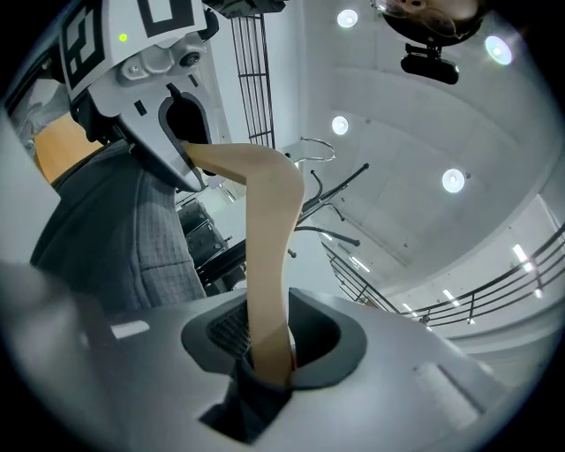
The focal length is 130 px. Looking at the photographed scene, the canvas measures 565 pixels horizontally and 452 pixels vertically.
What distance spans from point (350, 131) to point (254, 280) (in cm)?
506.6

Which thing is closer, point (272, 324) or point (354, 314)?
point (354, 314)

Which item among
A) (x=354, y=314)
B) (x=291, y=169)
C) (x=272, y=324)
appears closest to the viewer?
(x=354, y=314)

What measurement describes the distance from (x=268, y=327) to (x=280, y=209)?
0.289ft

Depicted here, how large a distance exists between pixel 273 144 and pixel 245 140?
100.1cm

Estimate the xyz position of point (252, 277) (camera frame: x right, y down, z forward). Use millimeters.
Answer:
(-21, 38, 89)

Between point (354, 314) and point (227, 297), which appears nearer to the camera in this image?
point (354, 314)

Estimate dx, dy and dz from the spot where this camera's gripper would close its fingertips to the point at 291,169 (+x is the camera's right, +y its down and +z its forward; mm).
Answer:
(16, -100, 6)

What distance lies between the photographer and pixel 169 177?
0.10 meters

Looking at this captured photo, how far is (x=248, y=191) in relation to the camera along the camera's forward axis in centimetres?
10.8

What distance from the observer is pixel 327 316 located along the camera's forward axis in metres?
0.06

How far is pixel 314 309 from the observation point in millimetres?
71

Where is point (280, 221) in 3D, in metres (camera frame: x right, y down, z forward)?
(-0.001, -0.002, 0.102)

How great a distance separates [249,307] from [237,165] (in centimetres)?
11.8

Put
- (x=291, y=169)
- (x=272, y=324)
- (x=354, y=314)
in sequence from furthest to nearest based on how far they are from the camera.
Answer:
(x=291, y=169)
(x=272, y=324)
(x=354, y=314)

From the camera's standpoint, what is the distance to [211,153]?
0.12 meters

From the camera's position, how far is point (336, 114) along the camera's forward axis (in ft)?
11.06

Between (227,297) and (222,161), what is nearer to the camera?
(227,297)

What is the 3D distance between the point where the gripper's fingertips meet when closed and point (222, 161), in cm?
12.2

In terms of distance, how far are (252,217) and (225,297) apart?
0.06m

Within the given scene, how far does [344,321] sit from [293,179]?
0.11m

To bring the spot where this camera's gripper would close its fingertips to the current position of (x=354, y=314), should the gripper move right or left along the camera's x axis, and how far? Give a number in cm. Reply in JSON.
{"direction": "right", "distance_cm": 4.6}

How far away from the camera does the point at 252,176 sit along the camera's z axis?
0.11 m

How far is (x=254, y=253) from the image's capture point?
0.311ft

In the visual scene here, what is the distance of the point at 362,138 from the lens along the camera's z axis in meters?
3.40

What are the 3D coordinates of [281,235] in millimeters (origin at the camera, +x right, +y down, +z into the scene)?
(0, 9, 99)
